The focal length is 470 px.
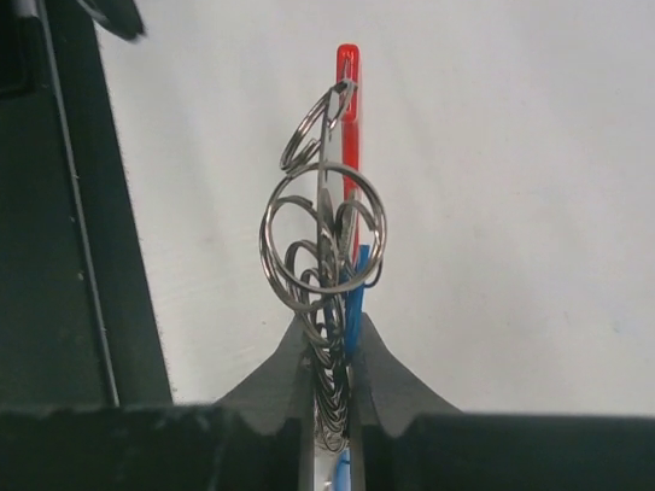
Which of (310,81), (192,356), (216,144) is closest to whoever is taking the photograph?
(192,356)

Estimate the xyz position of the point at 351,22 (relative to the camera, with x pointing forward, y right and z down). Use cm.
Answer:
(38.1, 1.9, -17.7)

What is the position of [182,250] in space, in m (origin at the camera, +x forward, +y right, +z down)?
(0.313, -0.096, 0.003)

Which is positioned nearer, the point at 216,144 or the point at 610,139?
the point at 216,144

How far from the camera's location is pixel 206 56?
1.182 ft

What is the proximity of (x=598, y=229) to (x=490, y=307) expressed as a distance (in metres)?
0.11

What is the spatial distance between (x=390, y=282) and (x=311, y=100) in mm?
149

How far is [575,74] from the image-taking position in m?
0.39

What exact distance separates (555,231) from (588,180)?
0.05 m

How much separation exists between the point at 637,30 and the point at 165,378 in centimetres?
46.9

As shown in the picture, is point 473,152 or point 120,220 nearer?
point 120,220

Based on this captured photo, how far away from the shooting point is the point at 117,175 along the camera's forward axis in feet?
1.08

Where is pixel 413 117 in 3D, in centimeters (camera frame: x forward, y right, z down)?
(35.9, 6.5, -9.6)

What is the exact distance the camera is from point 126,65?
0.35m

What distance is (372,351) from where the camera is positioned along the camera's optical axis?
0.349 feet

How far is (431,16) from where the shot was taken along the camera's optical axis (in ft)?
1.28

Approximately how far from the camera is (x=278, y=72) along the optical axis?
36.1cm

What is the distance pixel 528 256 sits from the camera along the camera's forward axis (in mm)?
333

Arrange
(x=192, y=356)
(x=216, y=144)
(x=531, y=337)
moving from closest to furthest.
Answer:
(x=192, y=356), (x=531, y=337), (x=216, y=144)

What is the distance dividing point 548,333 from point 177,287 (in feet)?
0.82

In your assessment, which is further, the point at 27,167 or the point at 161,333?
the point at 27,167

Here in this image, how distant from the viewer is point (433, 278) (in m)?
0.32
